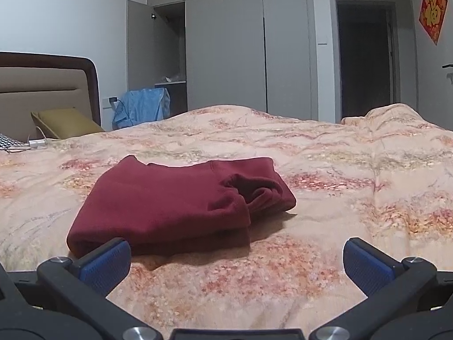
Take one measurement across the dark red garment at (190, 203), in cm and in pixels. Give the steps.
True size ≈ 24.8 cm
Endpoints: (82, 206), (295, 202)
Apparent size = √((295 − 82)² + (206 − 202)²) = 213 px
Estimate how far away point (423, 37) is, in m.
2.41
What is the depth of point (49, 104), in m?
1.82
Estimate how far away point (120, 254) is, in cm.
11.8
